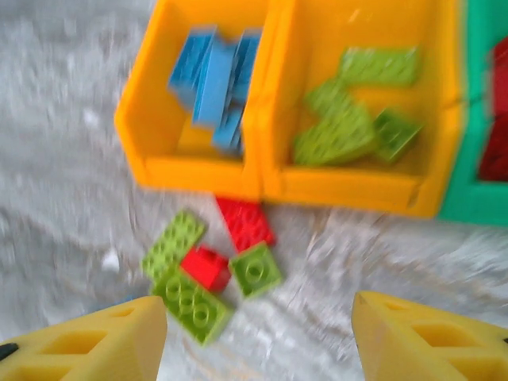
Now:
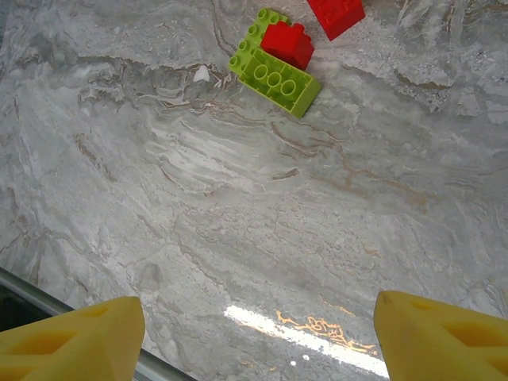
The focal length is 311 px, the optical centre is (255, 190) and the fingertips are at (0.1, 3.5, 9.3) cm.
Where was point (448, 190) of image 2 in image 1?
out of view
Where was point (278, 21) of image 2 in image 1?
[195, 234]
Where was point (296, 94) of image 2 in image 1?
[209, 324]
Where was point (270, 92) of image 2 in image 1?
[182, 312]
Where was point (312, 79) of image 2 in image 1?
[225, 311]
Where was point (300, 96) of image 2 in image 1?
[213, 328]
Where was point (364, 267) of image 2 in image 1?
out of view
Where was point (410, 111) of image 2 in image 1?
[319, 354]
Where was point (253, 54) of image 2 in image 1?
[168, 262]
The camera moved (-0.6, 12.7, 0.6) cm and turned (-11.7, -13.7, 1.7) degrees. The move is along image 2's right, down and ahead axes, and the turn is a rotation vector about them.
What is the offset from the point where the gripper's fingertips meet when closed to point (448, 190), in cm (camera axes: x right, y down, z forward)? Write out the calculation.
Match in image 1: out of view, so can't triangulate
Estimated depth ≈ 20.2 cm
Right of the camera ≈ 12.7 cm
Down from the camera ≈ 0.0 cm
From the fingertips = (right, down, depth) − fingertips = (12.7, 0.0, 20.2) − (0.1, 3.5, 9.3) = (12.6, -3.5, 10.9) cm
Between the fingers? no
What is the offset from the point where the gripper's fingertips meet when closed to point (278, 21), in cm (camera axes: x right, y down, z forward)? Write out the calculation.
Match in image 1: (195, 234)
Lens distortion: small
Corrected for the turn = (195, 234) rotated by (11.7, 13.7, -1.7) degrees = (271, 170)
Disparity in y = 170 − 21 = 149 px
Pixels from centre = 170 − 190 = -20 px
Depth = (focal length × move down − pixels from centre × move ahead) / disparity = (311 × 12.7 − (-20) × 0.6) / 149 = (3949.7 − (-12)) / 149 = 3961.7 / 149 = 26.6 cm
Right of the camera ≈ 2.0 cm
Down from the camera ≈ -14.7 cm
From the fingertips = (right, down, depth) − fingertips = (2.0, -14.7, 26.6) − (0.1, 3.5, 9.3) = (1.9, -18.2, 17.3) cm
Between the fingers? no
